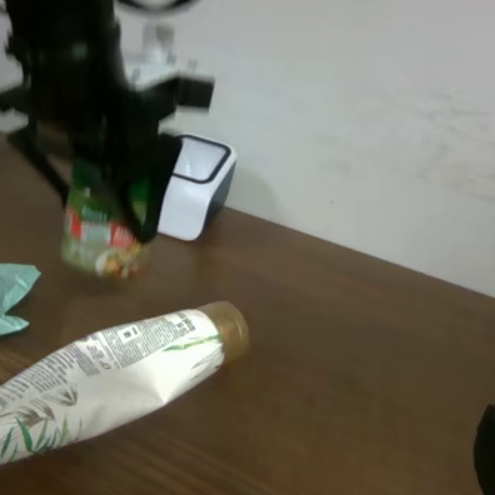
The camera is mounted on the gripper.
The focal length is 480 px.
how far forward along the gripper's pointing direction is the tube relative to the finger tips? Approx. 173 mm.
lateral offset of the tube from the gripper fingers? Left by 63 mm.
